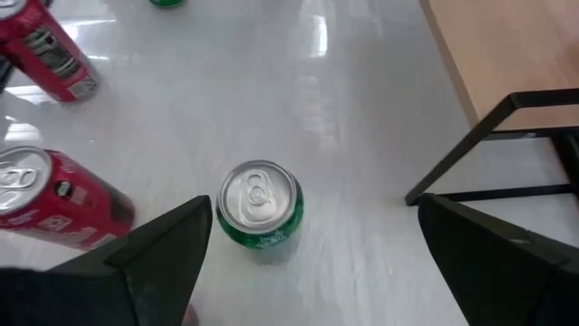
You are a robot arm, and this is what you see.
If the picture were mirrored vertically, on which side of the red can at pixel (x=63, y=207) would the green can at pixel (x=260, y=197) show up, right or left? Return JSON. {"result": "right"}
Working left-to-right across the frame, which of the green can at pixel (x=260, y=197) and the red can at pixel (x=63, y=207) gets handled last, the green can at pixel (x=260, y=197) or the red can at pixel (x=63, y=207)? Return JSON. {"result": "the green can"}
